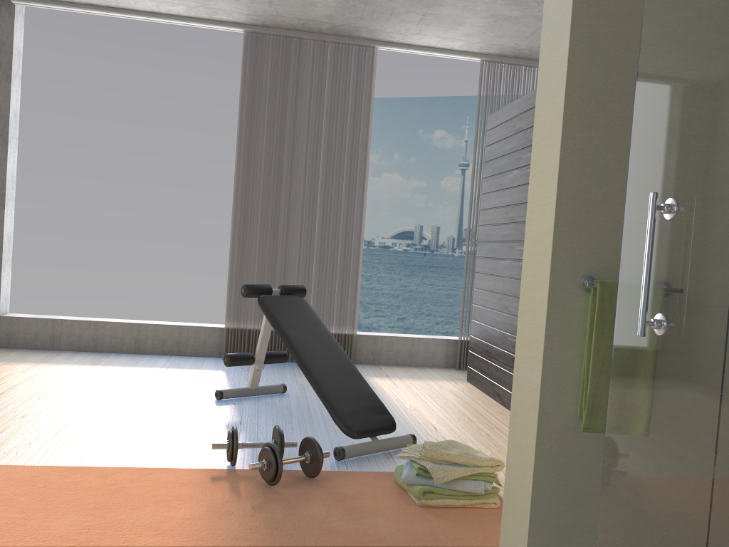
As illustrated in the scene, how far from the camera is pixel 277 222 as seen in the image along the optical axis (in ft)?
17.4

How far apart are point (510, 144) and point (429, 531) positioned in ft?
9.90

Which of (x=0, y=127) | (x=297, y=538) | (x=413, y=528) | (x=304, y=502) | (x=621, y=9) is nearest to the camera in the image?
(x=621, y=9)

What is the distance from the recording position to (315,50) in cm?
528

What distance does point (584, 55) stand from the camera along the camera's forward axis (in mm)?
1771

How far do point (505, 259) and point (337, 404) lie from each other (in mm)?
1886

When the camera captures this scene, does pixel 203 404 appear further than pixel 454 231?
No

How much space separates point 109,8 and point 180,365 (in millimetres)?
2870

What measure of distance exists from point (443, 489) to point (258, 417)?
1.44 m

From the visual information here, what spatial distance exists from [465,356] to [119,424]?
3181 mm

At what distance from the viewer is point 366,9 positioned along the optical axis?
4646mm

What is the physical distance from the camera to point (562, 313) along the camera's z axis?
1798 millimetres

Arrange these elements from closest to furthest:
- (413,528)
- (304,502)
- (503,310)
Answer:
(413,528) → (304,502) → (503,310)

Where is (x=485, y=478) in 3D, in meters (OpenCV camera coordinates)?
(0.49, 0.82, 2.54)

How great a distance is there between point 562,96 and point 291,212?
12.2ft

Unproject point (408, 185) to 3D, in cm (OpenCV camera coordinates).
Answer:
(248, -498, 3576)

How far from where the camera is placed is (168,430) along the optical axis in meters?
3.26

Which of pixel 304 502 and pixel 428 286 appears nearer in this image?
pixel 304 502

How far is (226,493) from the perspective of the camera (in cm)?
250

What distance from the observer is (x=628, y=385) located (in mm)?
1415

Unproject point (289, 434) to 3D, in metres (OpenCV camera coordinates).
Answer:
(-0.40, 0.85, 3.34)

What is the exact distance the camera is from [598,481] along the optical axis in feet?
6.03

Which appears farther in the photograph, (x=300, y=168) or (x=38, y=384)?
(x=300, y=168)
